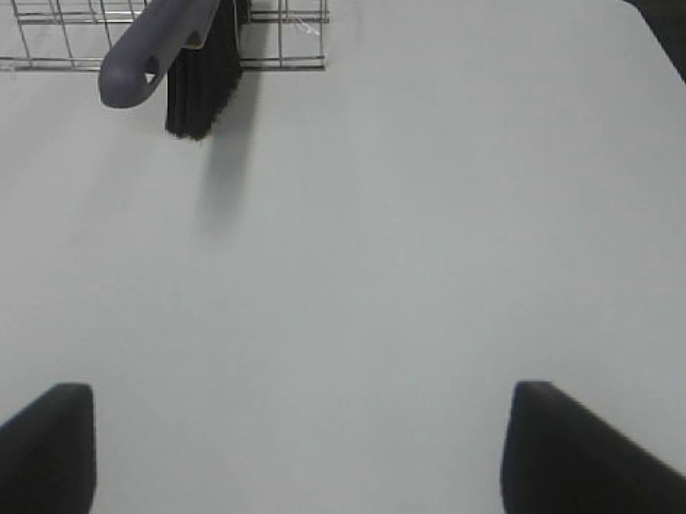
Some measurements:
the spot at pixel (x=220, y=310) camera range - 17.6 inches
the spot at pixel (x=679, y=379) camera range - 16.5 inches
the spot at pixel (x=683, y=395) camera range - 16.3 inches
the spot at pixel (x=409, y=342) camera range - 17.1 inches
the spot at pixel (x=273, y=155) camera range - 21.6 inches
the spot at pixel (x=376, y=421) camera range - 15.7 inches
